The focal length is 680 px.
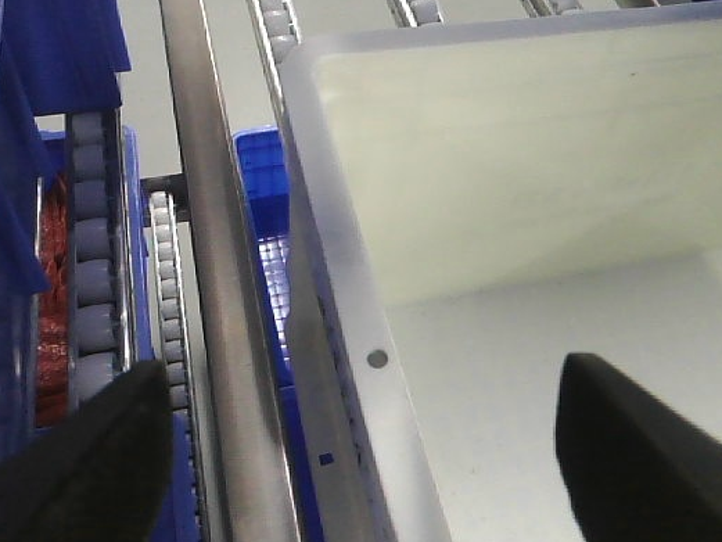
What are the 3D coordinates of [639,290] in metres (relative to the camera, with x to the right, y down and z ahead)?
(0.197, 0.014, 0.489)

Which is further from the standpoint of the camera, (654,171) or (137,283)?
(137,283)

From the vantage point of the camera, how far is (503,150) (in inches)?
13.37

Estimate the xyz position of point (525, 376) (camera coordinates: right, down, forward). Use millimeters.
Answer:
(106, 67, 446)

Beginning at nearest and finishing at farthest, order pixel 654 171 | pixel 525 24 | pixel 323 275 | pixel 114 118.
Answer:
pixel 323 275 < pixel 525 24 < pixel 654 171 < pixel 114 118

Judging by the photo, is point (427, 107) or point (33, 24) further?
point (33, 24)

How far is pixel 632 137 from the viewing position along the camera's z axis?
35.7 cm

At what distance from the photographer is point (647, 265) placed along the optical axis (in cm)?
49.7

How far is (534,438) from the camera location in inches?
16.81

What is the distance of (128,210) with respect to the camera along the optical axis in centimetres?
52.6

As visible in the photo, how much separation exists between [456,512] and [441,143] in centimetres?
21.4

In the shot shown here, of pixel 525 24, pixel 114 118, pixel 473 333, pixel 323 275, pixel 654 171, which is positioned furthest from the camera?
pixel 114 118

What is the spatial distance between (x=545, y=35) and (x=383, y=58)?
0.253ft

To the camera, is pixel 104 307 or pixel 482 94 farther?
pixel 104 307

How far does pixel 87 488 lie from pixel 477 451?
14.88 inches

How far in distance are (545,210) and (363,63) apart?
16.6 centimetres

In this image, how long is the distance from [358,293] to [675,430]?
0.139 meters

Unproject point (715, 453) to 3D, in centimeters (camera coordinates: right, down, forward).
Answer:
(4.4, 2.3, 8.7)

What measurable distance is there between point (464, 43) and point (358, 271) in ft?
0.394

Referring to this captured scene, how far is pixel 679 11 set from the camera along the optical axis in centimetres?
31.4

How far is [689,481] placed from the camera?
0.268ft

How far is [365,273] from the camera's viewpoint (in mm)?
231

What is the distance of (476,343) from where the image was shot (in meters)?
0.452
